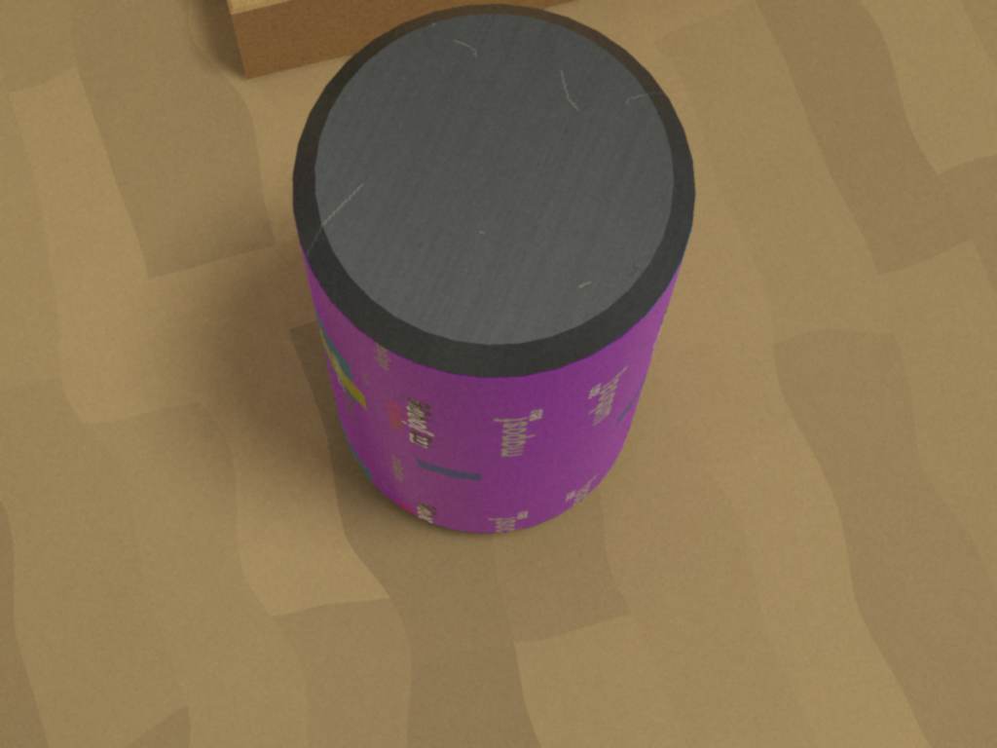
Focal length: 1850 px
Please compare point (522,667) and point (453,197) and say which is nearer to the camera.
Point (453,197)

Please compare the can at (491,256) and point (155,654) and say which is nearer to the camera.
The can at (491,256)

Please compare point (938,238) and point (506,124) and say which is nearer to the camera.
Point (506,124)

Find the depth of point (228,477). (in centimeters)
40.9 cm

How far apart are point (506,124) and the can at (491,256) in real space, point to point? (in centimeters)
2.3 cm

